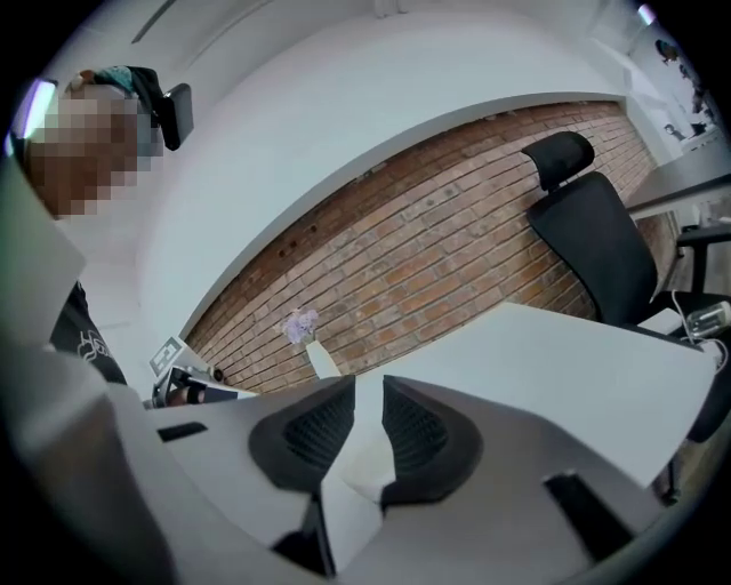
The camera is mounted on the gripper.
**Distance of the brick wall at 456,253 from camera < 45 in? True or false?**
True

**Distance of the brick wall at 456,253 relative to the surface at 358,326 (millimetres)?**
Roughly 443 mm.

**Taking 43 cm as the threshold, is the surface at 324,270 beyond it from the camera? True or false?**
True

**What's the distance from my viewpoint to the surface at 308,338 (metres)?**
0.552 m or so.

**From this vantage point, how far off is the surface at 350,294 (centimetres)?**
64.9 cm or so.

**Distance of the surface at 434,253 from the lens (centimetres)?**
I'd estimate 56.7 cm.

